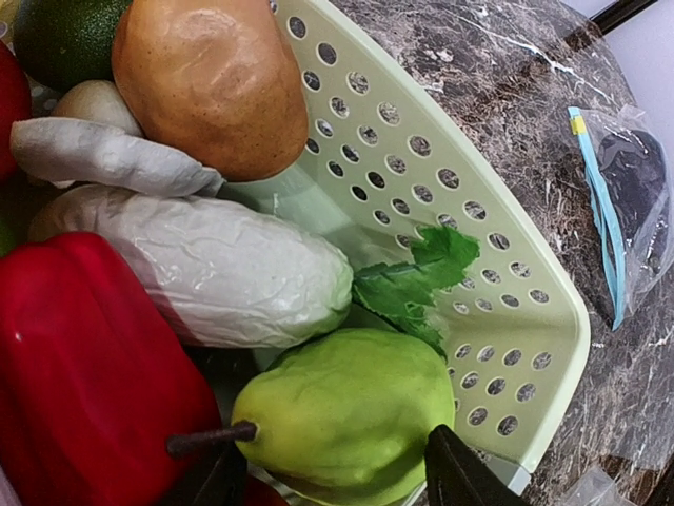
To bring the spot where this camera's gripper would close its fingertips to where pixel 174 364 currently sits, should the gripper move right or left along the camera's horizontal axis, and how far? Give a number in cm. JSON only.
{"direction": "left", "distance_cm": 4.3}

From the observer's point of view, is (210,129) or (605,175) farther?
(605,175)

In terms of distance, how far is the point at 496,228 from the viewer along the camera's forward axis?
11.6cm

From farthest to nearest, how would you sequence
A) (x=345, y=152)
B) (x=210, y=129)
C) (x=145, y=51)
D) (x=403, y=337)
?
(x=345, y=152), (x=403, y=337), (x=210, y=129), (x=145, y=51)

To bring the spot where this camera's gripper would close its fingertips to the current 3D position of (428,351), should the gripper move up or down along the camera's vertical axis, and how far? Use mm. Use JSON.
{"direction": "up", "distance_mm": 22}

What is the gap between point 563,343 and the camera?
11.5 centimetres

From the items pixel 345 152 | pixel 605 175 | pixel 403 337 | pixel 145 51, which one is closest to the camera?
pixel 145 51

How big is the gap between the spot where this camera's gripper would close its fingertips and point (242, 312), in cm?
4.8

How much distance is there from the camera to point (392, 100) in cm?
10.8

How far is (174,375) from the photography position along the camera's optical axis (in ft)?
0.276

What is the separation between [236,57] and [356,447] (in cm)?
10.6

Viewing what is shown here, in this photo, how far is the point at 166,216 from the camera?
0.332 feet

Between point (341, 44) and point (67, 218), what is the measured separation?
10.5 centimetres

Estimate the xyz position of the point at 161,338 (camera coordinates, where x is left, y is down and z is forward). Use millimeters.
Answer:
(44, 22, 86)

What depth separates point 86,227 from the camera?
9.5 cm

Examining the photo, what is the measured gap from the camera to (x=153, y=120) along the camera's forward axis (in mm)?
94

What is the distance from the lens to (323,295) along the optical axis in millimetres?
120

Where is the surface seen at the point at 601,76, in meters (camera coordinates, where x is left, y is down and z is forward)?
(-0.371, -0.241, 0.349)

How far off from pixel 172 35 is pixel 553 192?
10.94 inches

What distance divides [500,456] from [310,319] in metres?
0.083

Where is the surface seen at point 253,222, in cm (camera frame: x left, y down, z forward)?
(2.3, -1.0, 11.1)

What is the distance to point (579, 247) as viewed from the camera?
0.248m

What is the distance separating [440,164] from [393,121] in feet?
0.071

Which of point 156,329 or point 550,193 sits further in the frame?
point 550,193

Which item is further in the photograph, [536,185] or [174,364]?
[536,185]

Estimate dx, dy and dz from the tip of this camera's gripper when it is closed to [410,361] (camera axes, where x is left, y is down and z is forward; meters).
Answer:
(-0.022, -0.022, 0.012)

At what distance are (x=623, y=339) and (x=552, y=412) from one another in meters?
0.263
